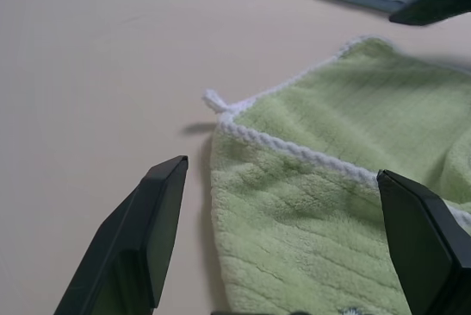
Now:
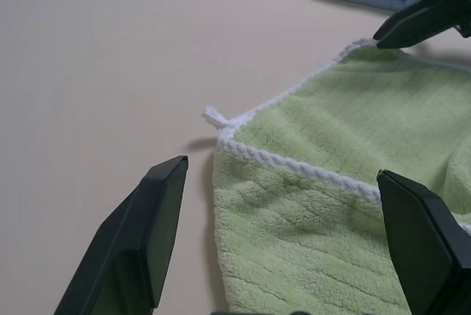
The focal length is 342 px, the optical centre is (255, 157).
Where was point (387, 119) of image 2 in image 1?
[385, 114]
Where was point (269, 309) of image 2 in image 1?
[266, 288]
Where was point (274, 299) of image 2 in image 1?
[271, 279]
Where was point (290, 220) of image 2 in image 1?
[289, 203]
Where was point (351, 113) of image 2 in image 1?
[350, 106]
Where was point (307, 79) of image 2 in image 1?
[308, 72]
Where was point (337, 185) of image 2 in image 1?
[338, 171]
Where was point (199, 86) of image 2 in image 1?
[198, 73]
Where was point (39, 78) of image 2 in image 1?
[33, 56]
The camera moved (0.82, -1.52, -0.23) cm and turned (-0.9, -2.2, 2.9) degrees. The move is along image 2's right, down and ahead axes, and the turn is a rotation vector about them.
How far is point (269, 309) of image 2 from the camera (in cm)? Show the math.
Match in image 1: (266, 288)
Lens distortion: small
Corrected for the turn = (266, 288) rotated by (0.9, 2.2, -2.9) degrees = (286, 281)
Shift in y = 281 - 309 = -28 px
Pixels from centre = 281 - 157 = 124 px
Depth = (focal length * move down - pixels from centre * move ahead) / shift = (342 * (-1.52) - 124 * (-0.23)) / (-28) = (-519.84 - (-28.52)) / (-28) = -491.32 / (-28) = 17.5 cm
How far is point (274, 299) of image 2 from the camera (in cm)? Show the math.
Match in image 1: (271, 279)
Lens distortion: small
Corrected for the turn = (271, 279) rotated by (0.9, 2.2, -2.9) degrees = (290, 272)
Shift in y = 272 - 299 = -27 px
Pixels from centre = 272 - 157 = 115 px
Depth = (focal length * move down - pixels from centre * move ahead) / shift = (342 * (-1.52) - 115 * (-0.23)) / (-27) = (-519.84 - (-26.45)) / (-27) = -493.39 / (-27) = 18.3 cm
